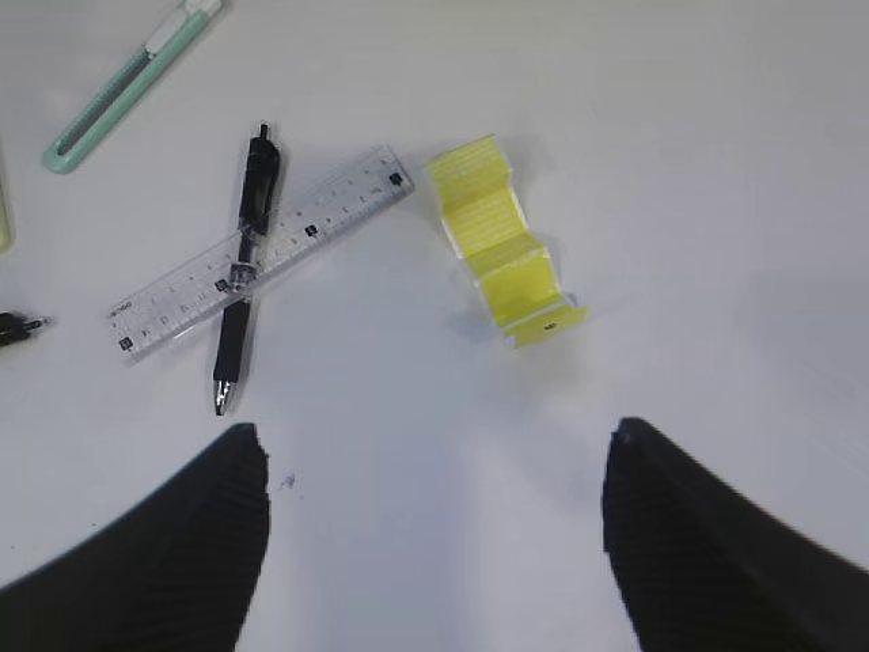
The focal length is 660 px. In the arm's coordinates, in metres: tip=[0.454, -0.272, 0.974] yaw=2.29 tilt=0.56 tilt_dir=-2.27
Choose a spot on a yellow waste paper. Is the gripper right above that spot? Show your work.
Yellow waste paper: at (504, 251)
Going straight down, the gripper lands at: (464, 407)
Offset right in the image ≈ 0.021 m
Offset up in the image ≈ 0.074 m
Image right, in the arm's axes = (cos(yaw), sin(yaw)) = (cos(2.29), sin(2.29)) = (-0.659, 0.752)
Image up, in the arm's axes = (-sin(yaw), cos(yaw)) = (-0.752, -0.659)
Move = offset right × image right + offset up × image up = 0.021 × (-0.659, 0.752) + 0.074 × (-0.752, -0.659) = (-0.069, -0.033) m
Goal = tip + move = (0.454, -0.272) + (-0.069, -0.033) = (0.385, -0.305) m
Distance to move = √((-0.069)² + (-0.033)²) = 0.076 m
Lined up (within 0.02 m)? 0.076 ≥ 0.02, so no
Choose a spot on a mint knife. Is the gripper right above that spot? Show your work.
Mint knife: at (122, 88)
Going straight down, the gripper lands at: (464, 407)
Offset right in the image ≈ -0.180 m
Offset up in the image ≈ 0.169 m
Image right, in the arm's axes = (cos(yaw), sin(yaw)) = (cos(2.29), sin(2.29)) = (-0.659, 0.752)
Image up, in the arm's axes = (-sin(yaw), cos(yaw)) = (-0.752, -0.659)
Move = offset right × image right + offset up × image up = -0.180 × (-0.659, 0.752) + 0.169 × (-0.752, -0.659) = (-0.008, -0.247) m
Goal = tip + move = (0.454, -0.272) + (-0.008, -0.247) = (0.446, -0.519) m
Distance to move = √((-0.008)² + (-0.247)²) = 0.247 m
Lined up (within 0.02 m)? 0.247 ≥ 0.02, so no
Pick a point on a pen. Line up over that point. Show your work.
Pen: at (242, 272)
Going straight down, the gripper lands at: (464, 407)
Offset right in the image ≈ -0.106 m
Offset up in the image ≈ 0.066 m
Image right, in the arm's axes = (cos(yaw), sin(yaw)) = (cos(2.29), sin(2.29)) = (-0.659, 0.752)
Image up, in the arm's axes = (-sin(yaw), cos(yaw)) = (-0.752, -0.659)
Move = offset right × image right + offset up × image up = -0.106 × (-0.659, 0.752) + 0.066 × (-0.752, -0.659) = (0.020, -0.123) m
Goal = tip + move = (0.454, -0.272) + (0.020, -0.123) = (0.474, -0.395) m
Distance to move = √(0.020² + (-0.123)²) = 0.125 m
Lined up to begin with (within 0.02 m)? 0.125 ≥ 0.02, so no
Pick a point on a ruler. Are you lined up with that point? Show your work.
Ruler: at (312, 226)
Going straight down, the gripper lands at: (464, 407)
Offset right in the image ≈ -0.073 m
Offset up in the image ≈ 0.089 m
Image right, in the arm's axes = (cos(yaw), sin(yaw)) = (cos(2.29), sin(2.29)) = (-0.659, 0.752)
Image up, in the arm's axes = (-sin(yaw), cos(yaw)) = (-0.752, -0.659)
Move = offset right × image right + offset up × image up = -0.073 × (-0.659, 0.752) + 0.089 × (-0.752, -0.659) = (-0.019, -0.114) m
Goal = tip + move = (0.454, -0.272) + (-0.019, -0.114) = (0.435, -0.386) m
Distance to move = √((-0.019)² + (-0.114)²) = 0.116 m
Lined up (within 0.02 m)? 0.116 ≥ 0.02, so no
